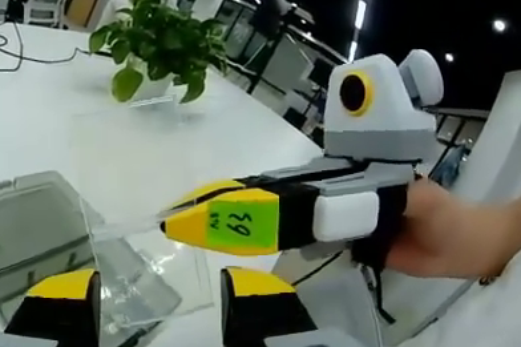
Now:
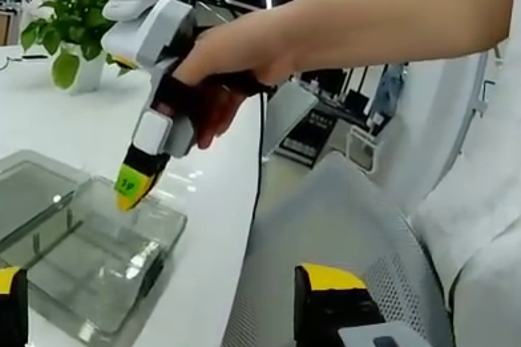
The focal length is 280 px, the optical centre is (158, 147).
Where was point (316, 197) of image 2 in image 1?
[318, 314]
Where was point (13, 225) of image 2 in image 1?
[15, 254]
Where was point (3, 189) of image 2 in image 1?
[18, 209]
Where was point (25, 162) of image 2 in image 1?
[50, 184]
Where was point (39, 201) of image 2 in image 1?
[48, 234]
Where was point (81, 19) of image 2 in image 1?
[155, 36]
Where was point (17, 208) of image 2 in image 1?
[25, 235]
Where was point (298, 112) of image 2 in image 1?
hidden
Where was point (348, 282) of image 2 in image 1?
on the gripper
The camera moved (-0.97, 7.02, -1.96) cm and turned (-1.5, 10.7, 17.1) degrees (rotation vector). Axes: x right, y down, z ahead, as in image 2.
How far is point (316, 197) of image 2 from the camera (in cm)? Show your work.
Same point in image 1: (318, 314)
Lens distortion: too large to triangulate
Depth by eye ~ 30.6 cm
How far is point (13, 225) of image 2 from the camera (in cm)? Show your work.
Same point in image 1: (15, 254)
Lens distortion: too large to triangulate
Depth by eye ~ 23.4 cm
